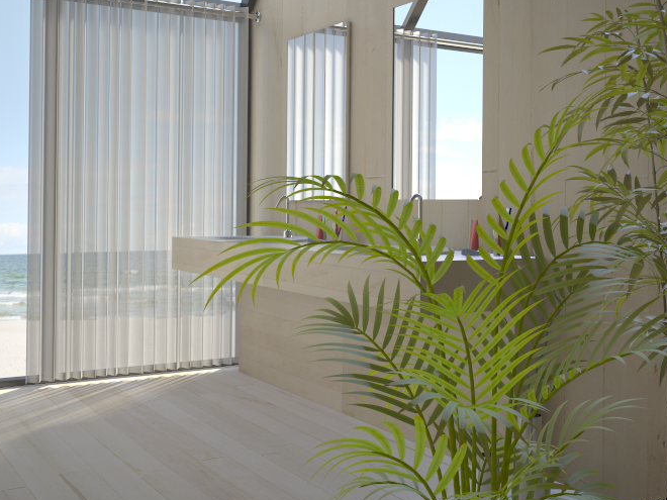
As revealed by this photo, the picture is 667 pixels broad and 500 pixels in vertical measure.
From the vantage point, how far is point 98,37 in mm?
4790

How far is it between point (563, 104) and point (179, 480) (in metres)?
1.86

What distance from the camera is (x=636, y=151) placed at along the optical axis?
274 cm

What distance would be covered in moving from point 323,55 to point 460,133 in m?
1.21

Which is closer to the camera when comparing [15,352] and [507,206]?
[507,206]

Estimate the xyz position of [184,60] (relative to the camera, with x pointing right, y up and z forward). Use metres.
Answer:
(-0.84, 1.08, 5.09)

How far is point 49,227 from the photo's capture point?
15.6ft

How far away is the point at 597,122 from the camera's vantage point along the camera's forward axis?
184cm

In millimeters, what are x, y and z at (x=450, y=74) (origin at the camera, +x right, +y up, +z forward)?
(477, 719, 3603)

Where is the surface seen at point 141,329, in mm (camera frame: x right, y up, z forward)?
(-1034, -429, 4989)

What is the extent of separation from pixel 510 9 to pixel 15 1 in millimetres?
12710

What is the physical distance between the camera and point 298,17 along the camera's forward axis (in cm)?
479

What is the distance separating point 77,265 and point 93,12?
4.39ft

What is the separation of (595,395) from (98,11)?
331 centimetres

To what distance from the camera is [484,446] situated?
1245mm

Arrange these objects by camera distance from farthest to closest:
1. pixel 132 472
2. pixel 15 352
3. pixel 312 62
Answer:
pixel 15 352 → pixel 312 62 → pixel 132 472

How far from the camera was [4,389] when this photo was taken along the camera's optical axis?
4757mm

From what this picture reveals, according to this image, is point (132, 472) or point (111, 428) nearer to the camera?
point (132, 472)

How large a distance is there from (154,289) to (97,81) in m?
1.16

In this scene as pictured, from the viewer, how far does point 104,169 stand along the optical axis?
4.87 meters

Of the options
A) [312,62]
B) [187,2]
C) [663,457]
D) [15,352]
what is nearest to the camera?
[663,457]

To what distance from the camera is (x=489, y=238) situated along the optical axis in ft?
4.84

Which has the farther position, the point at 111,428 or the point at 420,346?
the point at 111,428
